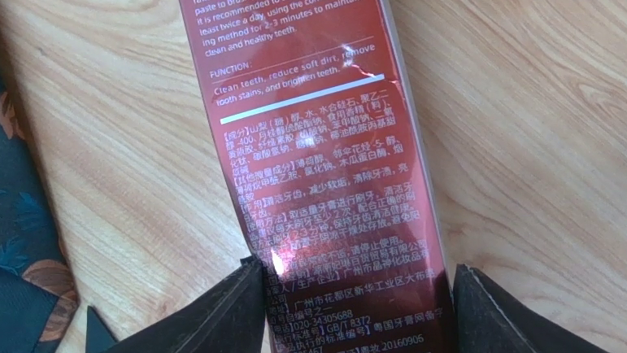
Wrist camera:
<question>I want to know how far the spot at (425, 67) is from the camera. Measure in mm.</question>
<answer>181</answer>
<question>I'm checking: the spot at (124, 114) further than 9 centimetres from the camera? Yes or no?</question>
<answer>Yes</answer>
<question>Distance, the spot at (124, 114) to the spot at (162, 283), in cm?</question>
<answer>6.4</answer>
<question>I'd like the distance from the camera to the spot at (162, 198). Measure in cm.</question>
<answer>19.7</answer>
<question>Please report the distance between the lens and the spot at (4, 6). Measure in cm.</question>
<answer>21.4</answer>
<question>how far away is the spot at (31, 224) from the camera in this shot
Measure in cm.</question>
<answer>19.9</answer>
